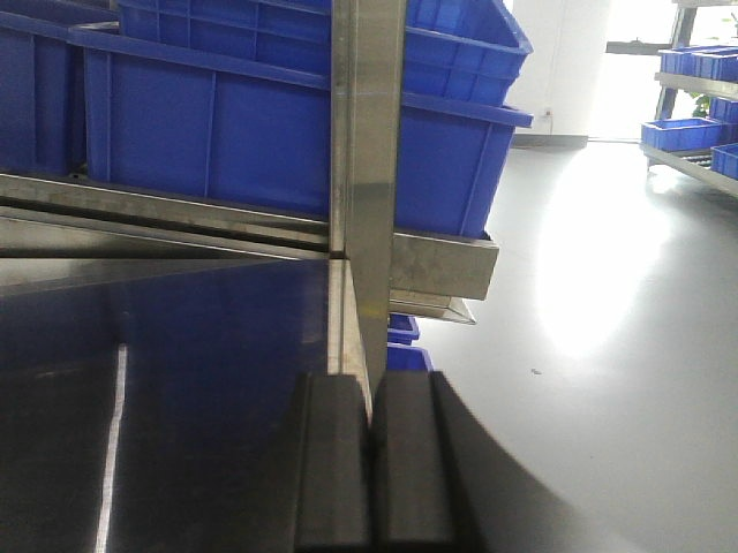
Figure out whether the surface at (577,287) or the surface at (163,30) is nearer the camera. the surface at (163,30)
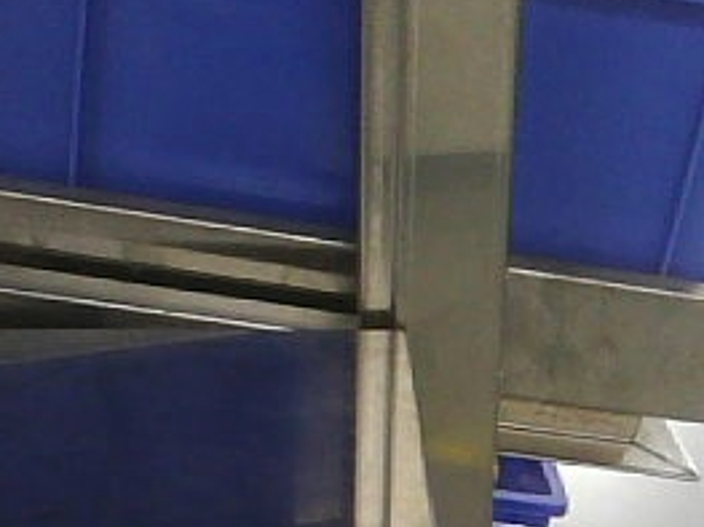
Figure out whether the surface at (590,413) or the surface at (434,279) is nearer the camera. the surface at (434,279)
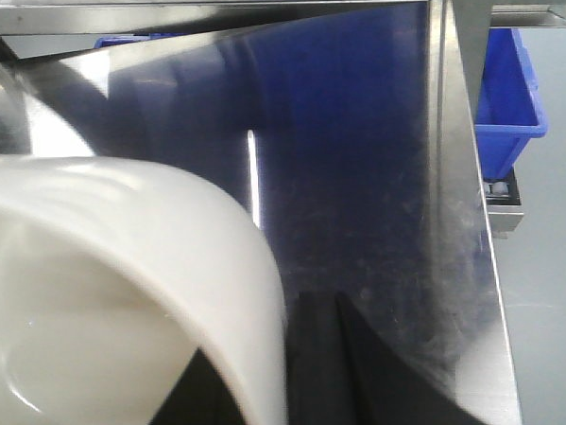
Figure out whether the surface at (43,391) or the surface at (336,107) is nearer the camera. the surface at (43,391)
